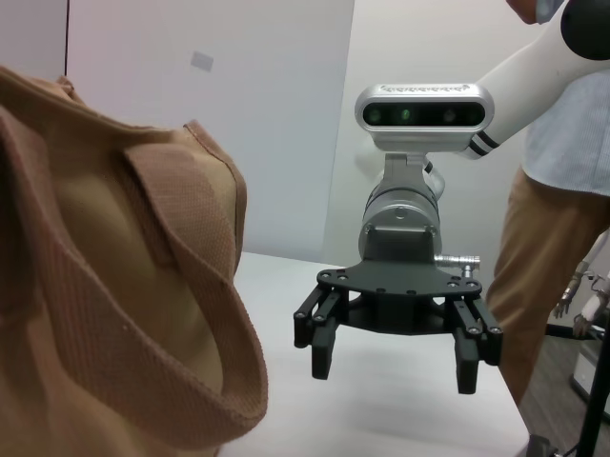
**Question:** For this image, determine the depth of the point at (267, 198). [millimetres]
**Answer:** roughly 899 mm

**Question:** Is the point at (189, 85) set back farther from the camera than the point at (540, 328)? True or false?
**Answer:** false

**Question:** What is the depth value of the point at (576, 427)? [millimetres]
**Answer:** roughly 1699 mm

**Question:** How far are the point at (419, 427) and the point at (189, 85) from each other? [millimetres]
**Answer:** roughly 592 mm

